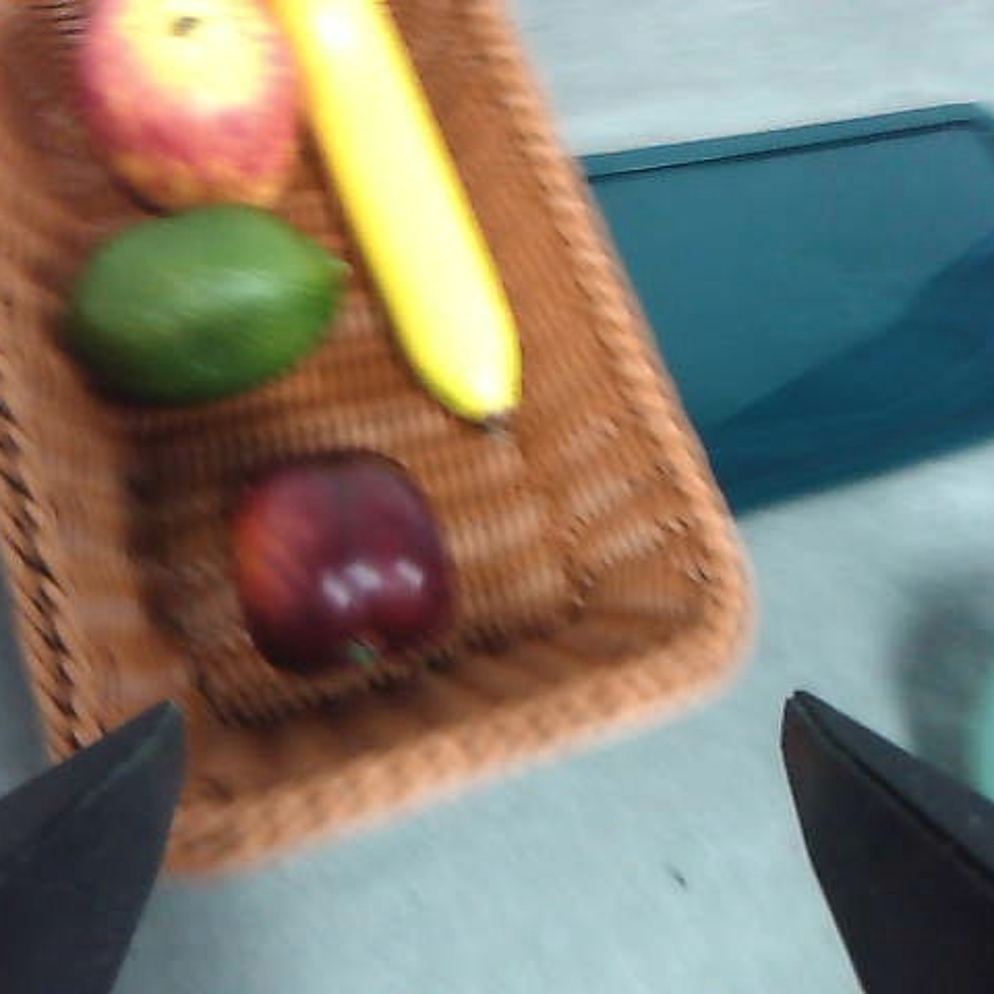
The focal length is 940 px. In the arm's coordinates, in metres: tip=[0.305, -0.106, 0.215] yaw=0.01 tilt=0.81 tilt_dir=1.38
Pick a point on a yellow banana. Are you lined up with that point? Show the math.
Yellow banana: at (377, 133)
Going straight down, the gripper lands at: (365, 845)
Error right in the image ≈ -0.014 m
Error up in the image ≈ 0.217 m
Image right, in the arm's axes = (cos(yaw), sin(yaw)) = (cos(0.01), sin(0.01)) = (1.000, 0.010)
Image up, in the arm's axes = (-sin(yaw), cos(yaw)) = (-0.010, 1.000)
Move = error right × image right + error up × image up = -0.014 × (1.000, 0.010) + 0.217 × (-0.010, 1.000) = (-0.016, 0.217) m
New position = tip + move = (0.305, -0.106) + (-0.016, 0.217) = (0.289, 0.111) m
Length of the move = √((-0.016)² + 0.217²) = 0.218 m
Lined up (within 0.02 m)? 0.218 ≥ 0.02, so no
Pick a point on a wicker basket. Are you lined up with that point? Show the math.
Wicker basket: at (603, 601)
Going straight down, the gripper lands at: (365, 845)
Error right in the image ≈ 0.072 m
Error up in the image ≈ 0.074 m
Image right, in the arm's axes = (cos(yaw), sin(yaw)) = (cos(0.01), sin(0.01)) = (1.000, 0.010)
Image up, in the arm's axes = (-sin(yaw), cos(yaw)) = (-0.010, 1.000)
Move = error right × image right + error up × image up = 0.072 × (1.000, 0.010) + 0.074 × (-0.010, 1.000) = (0.071, 0.075) m
New position = tip + move = (0.305, -0.106) + (0.071, 0.075) = (0.376, -0.031) m
Length of the move = √(0.071² + 0.075²) = 0.103 m
Lined up (within 0.02 m)? 0.103 ≥ 0.02, so no
